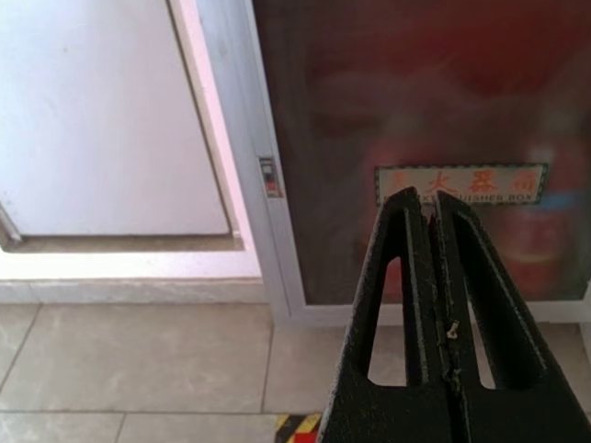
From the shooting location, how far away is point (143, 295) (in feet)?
4.998

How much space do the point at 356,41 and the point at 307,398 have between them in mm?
795

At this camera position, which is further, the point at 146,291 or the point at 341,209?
the point at 146,291

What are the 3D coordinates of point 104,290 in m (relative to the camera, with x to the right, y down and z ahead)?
(-0.459, 0.170, 1.530)

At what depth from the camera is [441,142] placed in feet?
2.931

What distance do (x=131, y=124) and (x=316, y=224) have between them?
435 millimetres

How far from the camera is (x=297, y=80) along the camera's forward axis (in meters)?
0.845

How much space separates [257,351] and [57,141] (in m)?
0.615

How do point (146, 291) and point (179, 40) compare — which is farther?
point (146, 291)

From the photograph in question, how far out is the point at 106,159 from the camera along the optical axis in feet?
4.211

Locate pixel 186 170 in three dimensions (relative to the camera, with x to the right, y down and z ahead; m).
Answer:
(-0.221, -0.105, 1.279)

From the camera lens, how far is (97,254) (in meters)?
1.444

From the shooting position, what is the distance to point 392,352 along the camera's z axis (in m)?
1.336

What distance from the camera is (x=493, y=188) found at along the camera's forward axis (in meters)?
0.943

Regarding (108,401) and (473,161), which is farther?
(108,401)

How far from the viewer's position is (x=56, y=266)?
1496 millimetres

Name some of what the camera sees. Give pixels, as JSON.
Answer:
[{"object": "red label", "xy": [460, 182]}]

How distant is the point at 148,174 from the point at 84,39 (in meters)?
0.307
